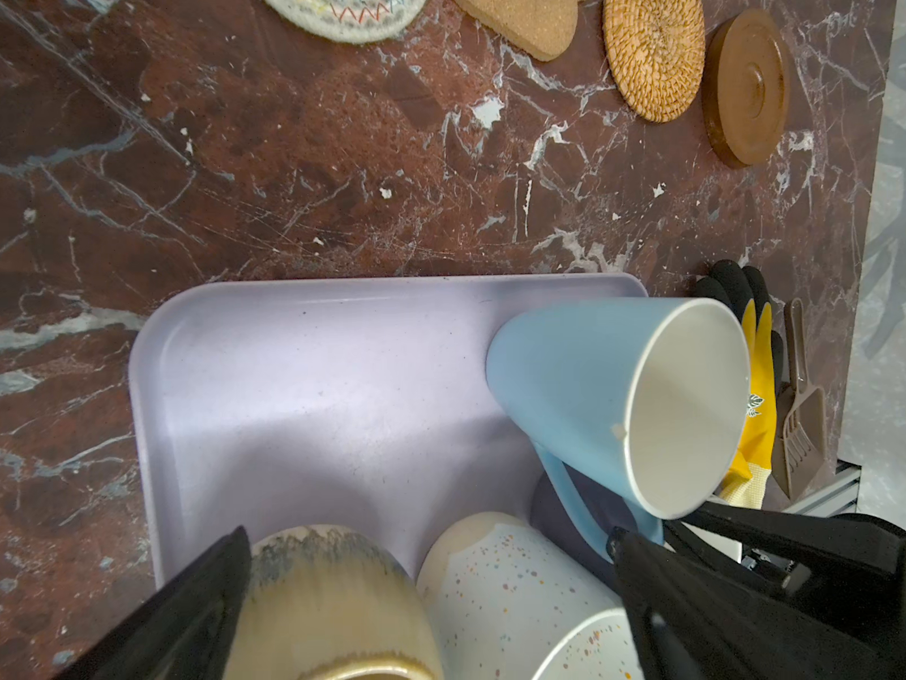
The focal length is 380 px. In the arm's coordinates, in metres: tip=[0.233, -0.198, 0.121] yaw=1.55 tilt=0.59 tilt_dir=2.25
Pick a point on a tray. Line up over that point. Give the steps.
Tray: at (315, 409)
Where the gripper would land: (327, 426)
Offset right in the picture ≈ -0.005 m
Offset up in the picture ≈ 0.009 m
Picture right, in the arm's axes = (cos(yaw), sin(yaw)) = (cos(1.55), sin(1.55)) = (0.021, 1.000)
Picture up, in the arm's axes = (-sin(yaw), cos(yaw)) = (-1.000, 0.021)
Move = offset right * picture right + offset up * picture up = -0.005 * (0.021, 1.000) + 0.009 * (-1.000, 0.021) = (-0.009, -0.005) m
Target = tip + move = (0.233, -0.198) + (-0.009, -0.005) = (0.224, -0.203) m
Distance to move = sqrt((-0.009)^2 + (-0.005)^2) = 0.010 m
Lined up before the move (within 0.02 m)? 0.010 < 0.02, so yes
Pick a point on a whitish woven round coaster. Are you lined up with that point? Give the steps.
Whitish woven round coaster: at (654, 32)
Where the gripper would land: (327, 426)
Offset right in the picture ≈ 0.227 m
Offset up in the picture ≈ 0.231 m
Picture right, in the arm's axes = (cos(yaw), sin(yaw)) = (cos(1.55), sin(1.55)) = (0.021, 1.000)
Picture up, in the arm's axes = (-sin(yaw), cos(yaw)) = (-1.000, 0.021)
Move = offset right * picture right + offset up * picture up = 0.227 * (0.021, 1.000) + 0.231 * (-1.000, 0.021) = (-0.226, 0.232) m
Target = tip + move = (0.233, -0.198) + (-0.226, 0.232) = (0.007, 0.034) m
Distance to move = sqrt((-0.226)^2 + 0.232^2) = 0.324 m
Lined up (within 0.02 m)? 0.324 >= 0.02, so no
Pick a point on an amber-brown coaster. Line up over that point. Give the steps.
Amber-brown coaster: at (745, 81)
Where the gripper would land: (327, 426)
Offset right in the picture ≈ 0.340 m
Offset up in the picture ≈ 0.225 m
Picture right, in the arm's axes = (cos(yaw), sin(yaw)) = (cos(1.55), sin(1.55)) = (0.021, 1.000)
Picture up, in the arm's axes = (-sin(yaw), cos(yaw)) = (-1.000, 0.021)
Move = offset right * picture right + offset up * picture up = 0.340 * (0.021, 1.000) + 0.225 * (-1.000, 0.021) = (-0.218, 0.345) m
Target = tip + move = (0.233, -0.198) + (-0.218, 0.345) = (0.015, 0.147) m
Distance to move = sqrt((-0.218)^2 + 0.345^2) = 0.408 m
Lined up before the move (within 0.02 m)? 0.408 >= 0.02, so no
